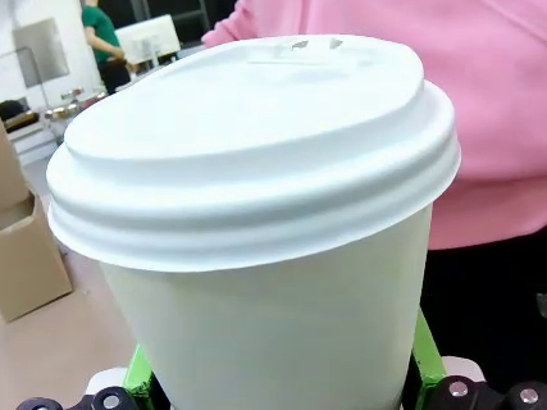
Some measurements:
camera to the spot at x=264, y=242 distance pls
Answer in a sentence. In camera coordinates, the spot at x=264, y=242 has a depth of 0.063 m.
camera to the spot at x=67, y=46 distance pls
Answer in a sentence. In camera coordinates, the spot at x=67, y=46 has a depth of 5.476 m.
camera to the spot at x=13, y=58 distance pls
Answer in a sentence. In camera coordinates, the spot at x=13, y=58 has a depth of 5.136 m.
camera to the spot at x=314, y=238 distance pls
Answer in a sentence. In camera coordinates, the spot at x=314, y=238 has a depth of 0.063 m.
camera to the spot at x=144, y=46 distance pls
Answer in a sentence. In camera coordinates, the spot at x=144, y=46 has a depth of 4.728 m.
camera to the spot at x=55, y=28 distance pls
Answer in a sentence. In camera coordinates, the spot at x=55, y=28 has a depth of 5.321 m.
